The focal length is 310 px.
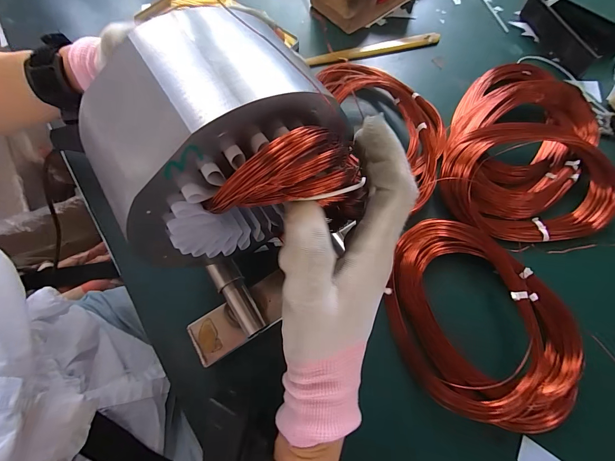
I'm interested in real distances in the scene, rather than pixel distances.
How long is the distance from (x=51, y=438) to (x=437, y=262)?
1.213 ft

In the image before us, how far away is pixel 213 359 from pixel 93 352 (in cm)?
20.5

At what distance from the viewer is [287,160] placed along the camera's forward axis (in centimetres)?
14.2

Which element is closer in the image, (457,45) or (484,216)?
(484,216)

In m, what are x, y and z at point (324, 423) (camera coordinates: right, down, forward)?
(0.009, 0.101, 0.161)

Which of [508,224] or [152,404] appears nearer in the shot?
[508,224]

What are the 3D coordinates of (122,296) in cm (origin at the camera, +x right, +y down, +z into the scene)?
(-28.1, 10.1, 46.8)

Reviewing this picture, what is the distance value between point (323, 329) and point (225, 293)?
123 mm

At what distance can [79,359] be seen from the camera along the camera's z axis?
1.095ft

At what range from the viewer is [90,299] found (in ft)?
1.518

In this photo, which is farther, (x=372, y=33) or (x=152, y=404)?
(x=372, y=33)

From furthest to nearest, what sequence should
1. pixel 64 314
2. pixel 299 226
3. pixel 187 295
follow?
pixel 64 314 → pixel 187 295 → pixel 299 226

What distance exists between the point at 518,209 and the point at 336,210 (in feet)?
0.761

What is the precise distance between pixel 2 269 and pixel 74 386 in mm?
130

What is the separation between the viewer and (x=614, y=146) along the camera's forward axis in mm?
344

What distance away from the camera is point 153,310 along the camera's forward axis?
0.298m

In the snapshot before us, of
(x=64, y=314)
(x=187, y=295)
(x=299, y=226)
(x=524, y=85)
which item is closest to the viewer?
(x=299, y=226)

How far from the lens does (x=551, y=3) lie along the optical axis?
39.5 centimetres

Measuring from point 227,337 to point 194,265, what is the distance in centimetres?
9.6

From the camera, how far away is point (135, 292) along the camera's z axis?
30.4cm

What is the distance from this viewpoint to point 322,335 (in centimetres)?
15.3

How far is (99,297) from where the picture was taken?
1.527 feet

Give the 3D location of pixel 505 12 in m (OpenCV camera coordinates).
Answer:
(0.275, -0.303, 0.429)
